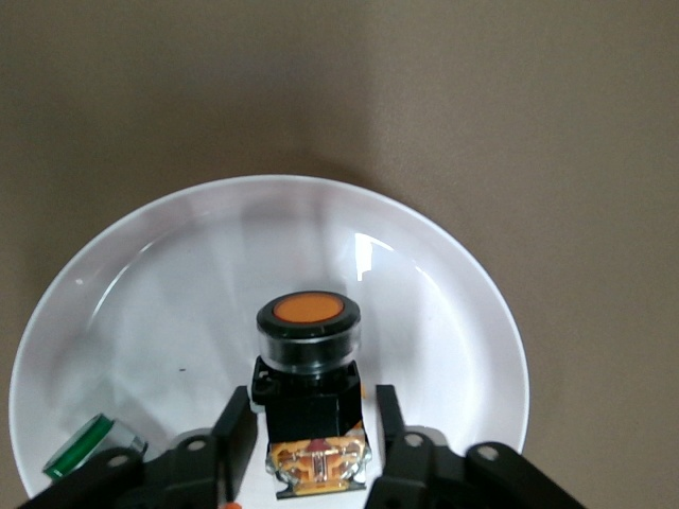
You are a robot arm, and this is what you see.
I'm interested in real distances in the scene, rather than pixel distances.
| the spot at <604, 129> to the spot at <589, 64> straight line | 0.025 metres |
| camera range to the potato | no potato in this image |
| pixel of the pale round plate | <159, 308> |
| can see the orange switch | yes |
| the spot at <128, 88> z-depth | 0.136 metres |
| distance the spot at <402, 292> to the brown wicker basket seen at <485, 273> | not in this picture |
